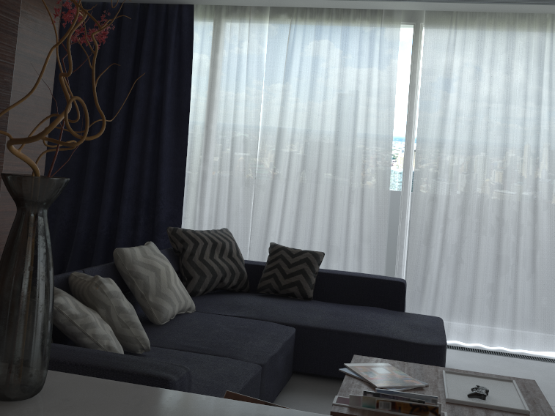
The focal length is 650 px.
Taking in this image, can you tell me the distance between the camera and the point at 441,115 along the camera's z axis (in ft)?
16.3

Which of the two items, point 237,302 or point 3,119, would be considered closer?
point 3,119

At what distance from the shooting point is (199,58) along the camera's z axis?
547cm

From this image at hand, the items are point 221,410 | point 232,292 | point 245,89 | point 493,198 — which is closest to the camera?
point 221,410

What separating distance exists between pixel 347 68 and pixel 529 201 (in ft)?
5.74

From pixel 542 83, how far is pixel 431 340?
229cm

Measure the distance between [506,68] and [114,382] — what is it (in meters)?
4.46

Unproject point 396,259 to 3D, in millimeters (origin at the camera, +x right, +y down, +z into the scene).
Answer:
(957, 412, 5277)

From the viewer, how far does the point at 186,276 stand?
4.33m

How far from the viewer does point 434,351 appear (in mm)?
3674

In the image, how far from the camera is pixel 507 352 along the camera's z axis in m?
4.88

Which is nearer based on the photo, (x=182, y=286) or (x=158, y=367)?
(x=158, y=367)

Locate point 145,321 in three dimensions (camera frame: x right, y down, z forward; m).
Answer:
(-0.70, 0.60, 3.52)

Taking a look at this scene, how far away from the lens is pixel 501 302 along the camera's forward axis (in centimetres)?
497

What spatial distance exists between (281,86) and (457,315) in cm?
230

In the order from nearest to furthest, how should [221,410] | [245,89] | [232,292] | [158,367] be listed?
1. [221,410]
2. [158,367]
3. [232,292]
4. [245,89]

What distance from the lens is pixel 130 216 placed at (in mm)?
5591

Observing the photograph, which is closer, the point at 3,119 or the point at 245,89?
the point at 3,119

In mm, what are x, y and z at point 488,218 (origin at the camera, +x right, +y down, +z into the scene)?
(1624, 79, 5000)

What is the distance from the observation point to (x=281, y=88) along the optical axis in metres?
5.38

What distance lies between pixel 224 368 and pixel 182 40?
3.41m

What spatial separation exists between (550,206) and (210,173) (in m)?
2.71

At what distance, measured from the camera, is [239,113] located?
5.42 metres
